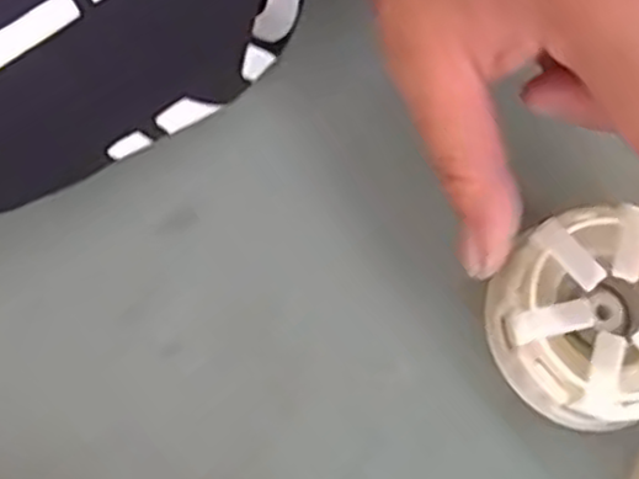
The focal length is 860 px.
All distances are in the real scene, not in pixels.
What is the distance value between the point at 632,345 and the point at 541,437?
41 millimetres

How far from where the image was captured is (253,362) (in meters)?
0.272

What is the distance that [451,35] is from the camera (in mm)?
214

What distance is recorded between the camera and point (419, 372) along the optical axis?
265mm

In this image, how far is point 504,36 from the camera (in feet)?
0.669

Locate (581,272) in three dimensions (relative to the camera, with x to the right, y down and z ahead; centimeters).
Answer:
(7.5, 0.9, 23.9)

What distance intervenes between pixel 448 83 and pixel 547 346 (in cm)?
7.7

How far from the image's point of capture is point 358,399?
26.7 centimetres

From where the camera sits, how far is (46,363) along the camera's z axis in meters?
0.273

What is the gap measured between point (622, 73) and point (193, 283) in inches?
6.03

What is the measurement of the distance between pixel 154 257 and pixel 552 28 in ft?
0.490

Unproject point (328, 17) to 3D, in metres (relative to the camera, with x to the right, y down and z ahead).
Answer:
(0.004, -0.079, 0.301)

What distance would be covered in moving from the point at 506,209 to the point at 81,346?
0.138m

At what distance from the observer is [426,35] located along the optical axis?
0.218 metres

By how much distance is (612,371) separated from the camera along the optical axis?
0.235 metres

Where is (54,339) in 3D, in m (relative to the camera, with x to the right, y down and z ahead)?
(-0.079, 0.030, 0.275)

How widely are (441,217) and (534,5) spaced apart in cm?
10.2

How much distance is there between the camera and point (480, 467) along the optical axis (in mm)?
260
